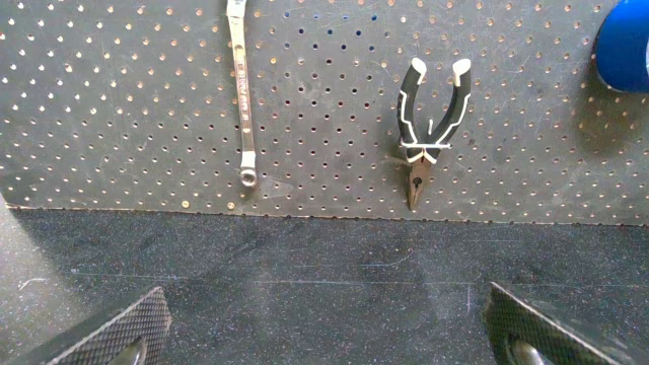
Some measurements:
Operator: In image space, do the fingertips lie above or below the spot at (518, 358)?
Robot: In the picture, the fingertips are above the spot at (518, 358).
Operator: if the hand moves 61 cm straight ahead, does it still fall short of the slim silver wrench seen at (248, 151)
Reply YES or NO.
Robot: NO
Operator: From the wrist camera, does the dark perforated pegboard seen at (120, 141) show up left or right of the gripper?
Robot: Left, no doubt.
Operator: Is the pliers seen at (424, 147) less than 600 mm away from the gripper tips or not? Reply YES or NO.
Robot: YES
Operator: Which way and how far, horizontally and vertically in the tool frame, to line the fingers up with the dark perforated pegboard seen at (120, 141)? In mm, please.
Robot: The gripper should go 223 mm left and 39 mm down.
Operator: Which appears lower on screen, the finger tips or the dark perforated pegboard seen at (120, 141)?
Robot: In the camera image, the finger tips appear lower than the dark perforated pegboard seen at (120, 141).
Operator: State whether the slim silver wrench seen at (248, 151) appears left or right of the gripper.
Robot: Left, judging by the image.
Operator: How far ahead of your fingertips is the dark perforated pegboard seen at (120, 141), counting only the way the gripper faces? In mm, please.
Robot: 241 mm more.
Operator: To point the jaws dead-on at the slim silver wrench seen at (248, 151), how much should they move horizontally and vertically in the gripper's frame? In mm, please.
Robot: To center the slim silver wrench seen at (248, 151) on the tool axis, the gripper moves 88 mm left and 49 mm down.
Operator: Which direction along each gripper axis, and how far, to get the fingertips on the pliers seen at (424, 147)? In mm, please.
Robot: Using the gripper's own axes, the move from the fingertips to the pliers seen at (424, 147) is 84 mm right, 31 mm down and 221 mm forward.
